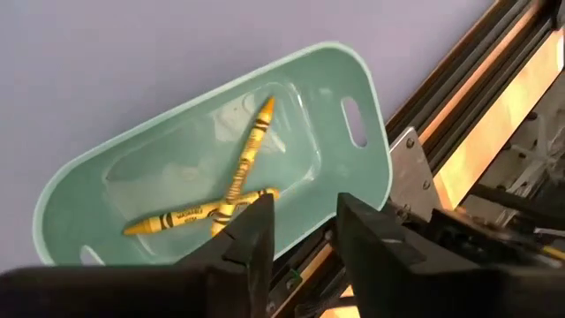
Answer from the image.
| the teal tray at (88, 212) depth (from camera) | 5.3 inches |
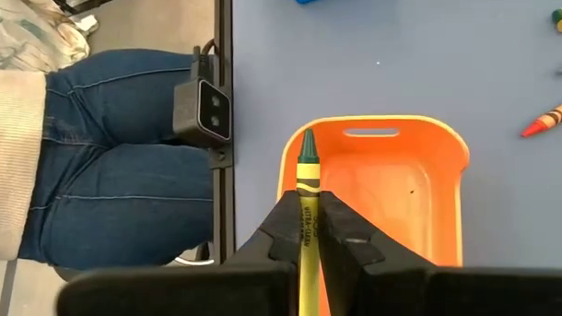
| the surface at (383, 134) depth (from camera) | 7.9 inches |
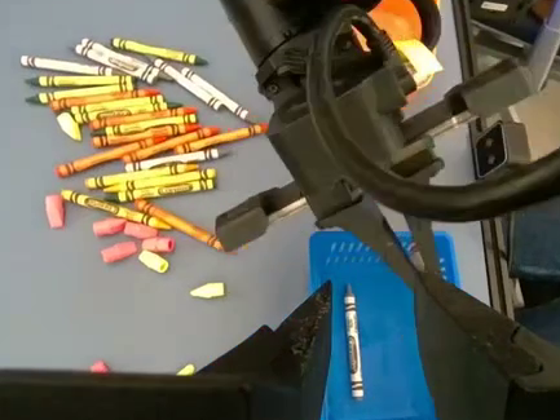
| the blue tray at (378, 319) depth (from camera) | 13.5 inches |
